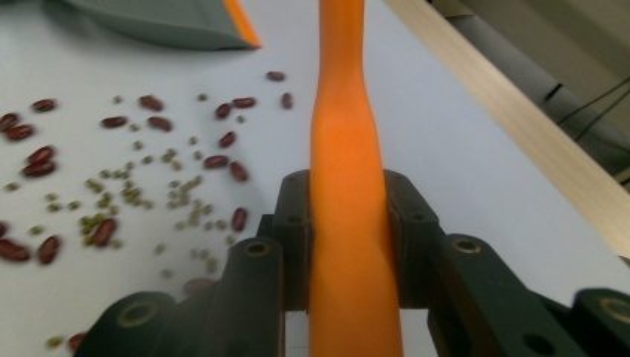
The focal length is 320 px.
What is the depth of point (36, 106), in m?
0.200
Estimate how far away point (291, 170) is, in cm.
21.2
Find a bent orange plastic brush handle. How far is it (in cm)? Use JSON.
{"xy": [352, 304], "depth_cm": 7.1}
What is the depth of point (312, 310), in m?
0.075
